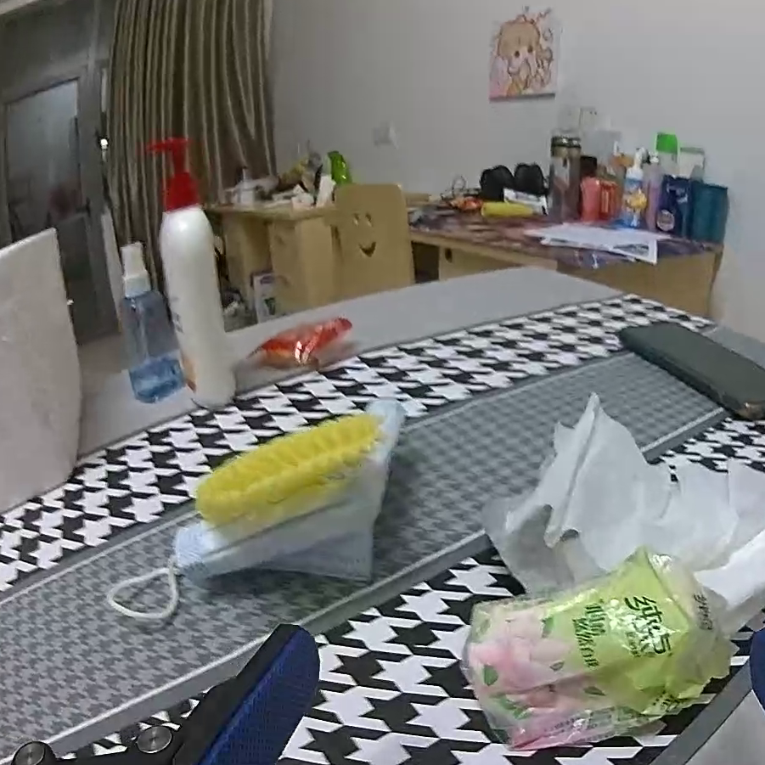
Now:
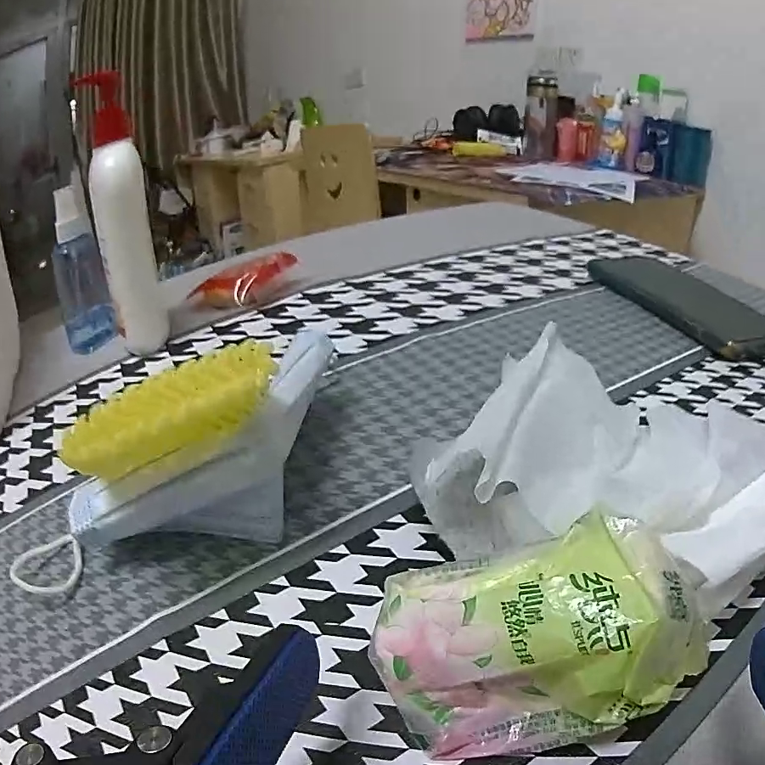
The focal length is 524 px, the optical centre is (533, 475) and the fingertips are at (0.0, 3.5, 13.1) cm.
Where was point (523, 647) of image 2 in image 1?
[589, 653]
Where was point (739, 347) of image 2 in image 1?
[755, 408]
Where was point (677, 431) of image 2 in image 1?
[703, 486]
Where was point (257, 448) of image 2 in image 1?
[356, 502]
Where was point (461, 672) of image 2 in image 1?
[539, 676]
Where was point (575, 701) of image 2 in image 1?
[627, 697]
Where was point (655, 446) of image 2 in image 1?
[685, 499]
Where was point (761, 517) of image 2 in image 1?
out of view
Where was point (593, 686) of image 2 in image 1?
[642, 683]
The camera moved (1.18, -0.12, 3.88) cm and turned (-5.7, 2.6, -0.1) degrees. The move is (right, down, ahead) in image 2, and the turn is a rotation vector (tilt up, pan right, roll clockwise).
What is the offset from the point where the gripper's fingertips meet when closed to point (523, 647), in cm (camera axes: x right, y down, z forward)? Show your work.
Match in image 1: (589, 653)
Lens distortion: small
Corrected for the turn = (589, 653) rotated by (5.7, -2.6, 0.1) degrees = (564, 596)
Disparity in y = 596 - 647 = -51 px
Pixels from centre = 596 - 475 = 121 px
Depth = (focal length * move down - pixels from centre * move ahead) / disparity = (524 * (-0.12) - 121 * 3.88) / (-51) = (-62.88 - 469.48) / (-51) = -532.36 / (-51) = 10.4 cm
Right of the camera = (x - centre x) * depth / focal length = (523 - 533) * 10.4 / 524 = -0.2 cm
Down from the camera = (y - centre y) * depth / focal length = (647 - 475) * 10.4 / 524 = 3.4 cm
Offset = (right, down, depth) - fingertips = (-0.2, 3.4, 10.4) - (0.0, 3.5, 13.1) = (-0.2, -0.1, -2.7) cm
Would the fingertips close on that exact spot? maybe
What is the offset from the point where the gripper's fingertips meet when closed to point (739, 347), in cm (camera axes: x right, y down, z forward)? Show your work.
Match in image 1: (755, 408)
Lens distortion: too large to triangulate
Estimated depth ~ 30.0 cm
Right of the camera ~ 12.7 cm
Down from the camera ~ -7.9 cm
Offset = (right, down, depth) - fingertips = (12.7, -7.9, 30.0) - (0.0, 3.5, 13.1) = (12.7, -11.4, 16.9) cm
Would the fingertips close on that exact spot? no
